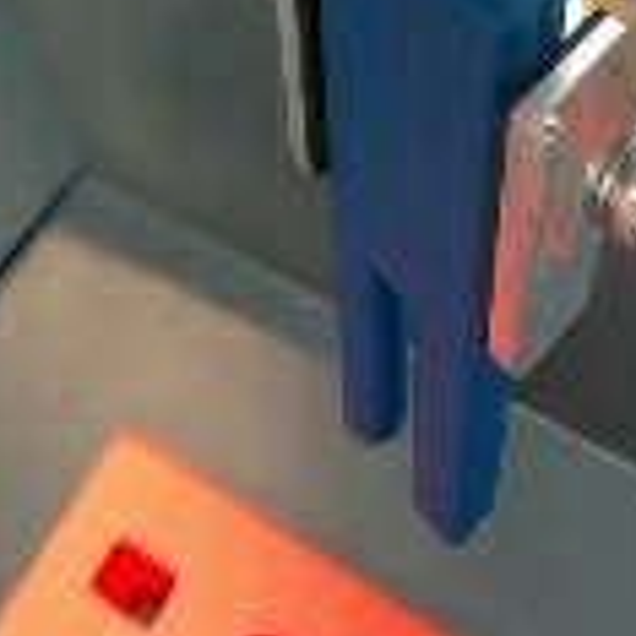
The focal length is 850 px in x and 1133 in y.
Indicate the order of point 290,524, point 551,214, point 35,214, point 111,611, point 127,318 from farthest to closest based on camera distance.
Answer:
1. point 35,214
2. point 127,318
3. point 290,524
4. point 111,611
5. point 551,214

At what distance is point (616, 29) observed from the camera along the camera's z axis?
0.107 m

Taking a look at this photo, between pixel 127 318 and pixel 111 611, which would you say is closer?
pixel 111 611

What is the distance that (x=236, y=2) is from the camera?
1.616 ft

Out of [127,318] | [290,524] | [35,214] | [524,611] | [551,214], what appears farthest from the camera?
[35,214]

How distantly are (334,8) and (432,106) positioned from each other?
20 millimetres

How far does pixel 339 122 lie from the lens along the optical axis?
13.9 cm

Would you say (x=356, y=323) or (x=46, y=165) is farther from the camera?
(x=46, y=165)

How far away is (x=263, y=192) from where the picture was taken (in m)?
0.537

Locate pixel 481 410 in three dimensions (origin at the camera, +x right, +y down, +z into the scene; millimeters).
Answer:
(29, 13, 150)

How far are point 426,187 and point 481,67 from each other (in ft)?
0.071

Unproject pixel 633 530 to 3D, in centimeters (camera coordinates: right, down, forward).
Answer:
(17.5, 8.9, 45.4)

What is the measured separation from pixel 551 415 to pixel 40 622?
0.945 feet

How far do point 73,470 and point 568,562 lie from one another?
27.8cm

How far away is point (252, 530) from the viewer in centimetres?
40.9

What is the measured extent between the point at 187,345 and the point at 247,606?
0.171 metres

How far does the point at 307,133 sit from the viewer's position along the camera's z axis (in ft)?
0.478

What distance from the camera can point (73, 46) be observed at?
1.853ft

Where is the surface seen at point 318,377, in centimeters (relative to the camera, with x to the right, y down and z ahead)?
(0.1, 2.8, 51.3)

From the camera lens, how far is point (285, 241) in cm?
54.2

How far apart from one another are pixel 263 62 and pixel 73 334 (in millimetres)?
171

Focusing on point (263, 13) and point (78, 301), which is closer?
point (263, 13)

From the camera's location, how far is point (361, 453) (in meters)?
0.486
